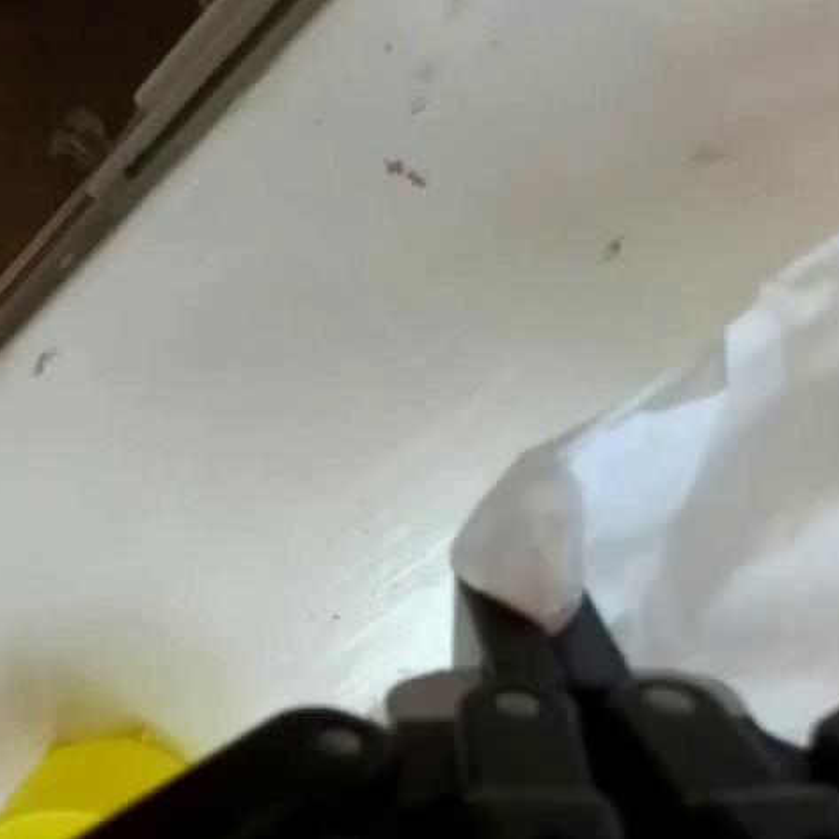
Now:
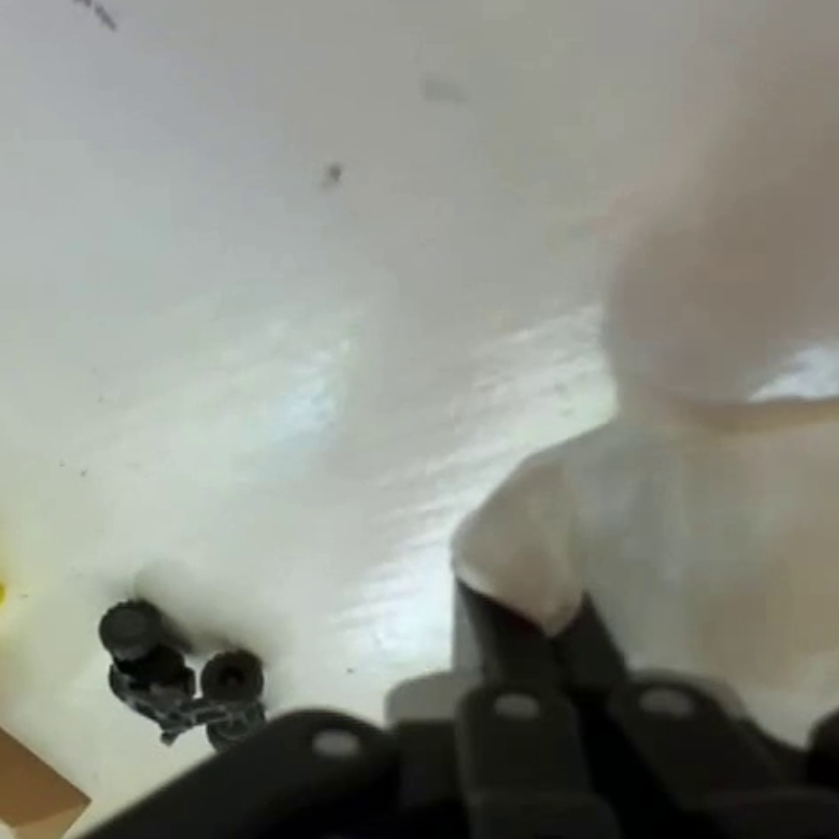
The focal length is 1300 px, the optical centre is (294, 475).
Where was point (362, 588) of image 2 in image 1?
hidden
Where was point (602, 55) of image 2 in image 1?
[831, 97]
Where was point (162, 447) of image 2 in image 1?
[419, 562]
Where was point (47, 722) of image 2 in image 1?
out of view
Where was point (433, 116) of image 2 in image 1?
[697, 179]
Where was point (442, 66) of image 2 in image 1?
[705, 139]
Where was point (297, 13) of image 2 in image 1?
[585, 132]
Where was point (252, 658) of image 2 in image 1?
hidden
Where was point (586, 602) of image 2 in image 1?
on the gripper
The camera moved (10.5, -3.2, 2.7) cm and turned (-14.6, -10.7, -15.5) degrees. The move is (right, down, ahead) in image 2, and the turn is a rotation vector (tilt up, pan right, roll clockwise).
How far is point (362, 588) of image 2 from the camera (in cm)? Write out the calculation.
In image 1: hidden, so can't triangulate
Depth ≈ 24.0 cm
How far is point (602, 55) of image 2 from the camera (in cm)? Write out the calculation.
In image 1: (831, 97)
Lens distortion: small
Corrected for the turn = (831, 97) rotated by (14.6, 10.7, 15.5) degrees = (1378, -127)
Disparity in x = 1378 - 602 = 776 px
Pixels from centre = 1378 - 294 = 1084 px
Depth = (focal length · move right - pixels from centre · move ahead) / disparity = (1300 · 10.5 - 1084 · 2.7) / 776 = (13650 - 2926.8) / 776 = 10723.2 / 776 = 13.8 cm
